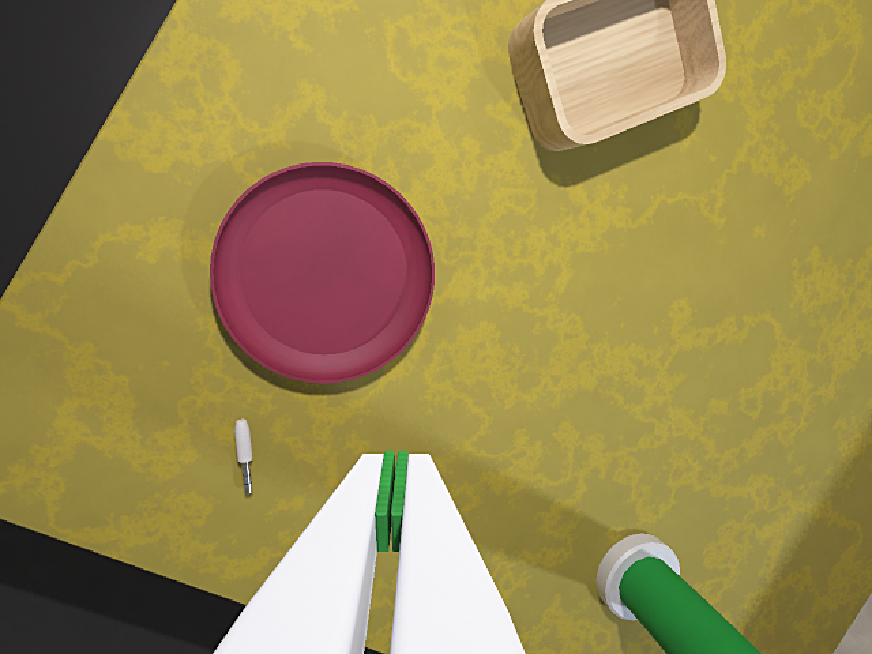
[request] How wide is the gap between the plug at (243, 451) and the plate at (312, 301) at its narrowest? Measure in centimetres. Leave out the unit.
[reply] 5.0
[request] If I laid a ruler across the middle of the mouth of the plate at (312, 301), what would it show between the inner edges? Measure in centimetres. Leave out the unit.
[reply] 16.8
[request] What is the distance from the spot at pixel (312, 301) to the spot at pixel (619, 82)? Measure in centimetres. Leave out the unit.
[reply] 32.3
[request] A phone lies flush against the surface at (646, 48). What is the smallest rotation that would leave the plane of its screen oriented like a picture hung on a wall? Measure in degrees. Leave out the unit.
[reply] 90
